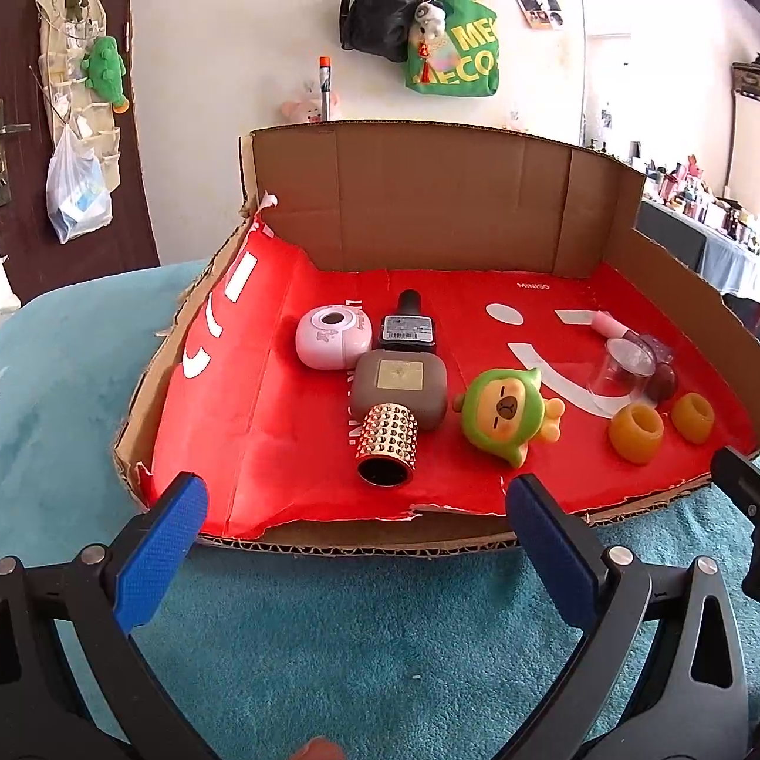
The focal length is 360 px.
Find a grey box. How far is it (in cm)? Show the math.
Location: (399, 388)
Endpoints: (354, 380), (446, 395)
Span in the image = √((446 − 354)² + (395 − 380)²) = 93 px
Real span ≈ 4.7 cm
Distance = focal length × real span ÷ span in the image = 360 × 4.7 ÷ 93 = 18.2 cm
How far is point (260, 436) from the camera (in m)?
0.166
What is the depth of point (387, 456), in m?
0.143
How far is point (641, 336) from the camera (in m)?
0.216
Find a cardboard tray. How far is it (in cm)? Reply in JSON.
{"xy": [445, 194], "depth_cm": 27.9}
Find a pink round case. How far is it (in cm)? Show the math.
Location: (331, 337)
Endpoints: (294, 337), (371, 337)
Span in the image = 371 − 294 = 77 px
Real span ≈ 4.4 cm
Distance = focal length × real span ÷ span in the image = 360 × 4.4 ÷ 77 = 20.6 cm
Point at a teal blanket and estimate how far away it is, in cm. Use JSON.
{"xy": [328, 634], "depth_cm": 10.8}
